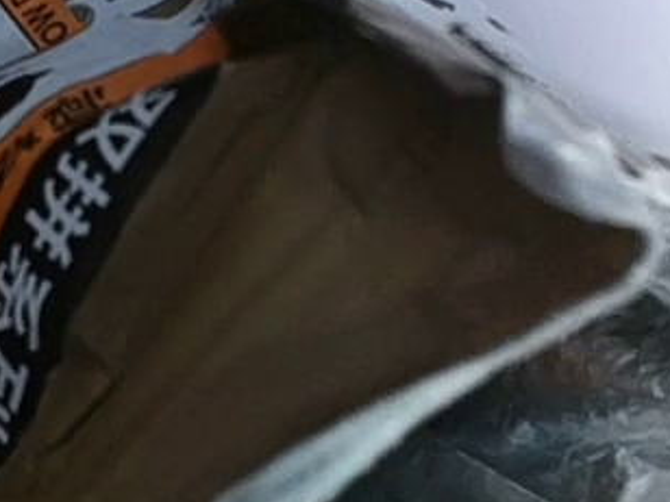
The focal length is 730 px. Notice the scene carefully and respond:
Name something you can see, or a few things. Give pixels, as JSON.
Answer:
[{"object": "clear crinkled liner", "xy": [614, 411]}]

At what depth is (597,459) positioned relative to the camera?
0.470 feet

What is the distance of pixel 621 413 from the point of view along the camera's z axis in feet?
0.464

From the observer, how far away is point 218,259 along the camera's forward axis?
0.226 feet

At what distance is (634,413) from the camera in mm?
141
